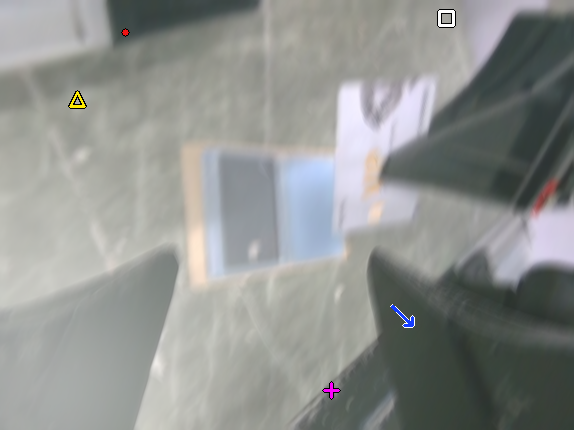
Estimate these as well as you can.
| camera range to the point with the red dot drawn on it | 201 millimeters. |
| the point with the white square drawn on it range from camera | 510 millimeters. |
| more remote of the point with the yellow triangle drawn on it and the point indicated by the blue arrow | The point with the yellow triangle drawn on it. |
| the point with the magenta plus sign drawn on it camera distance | 327 millimeters. |
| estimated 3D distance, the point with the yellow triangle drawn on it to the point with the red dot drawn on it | 51 millimeters. |
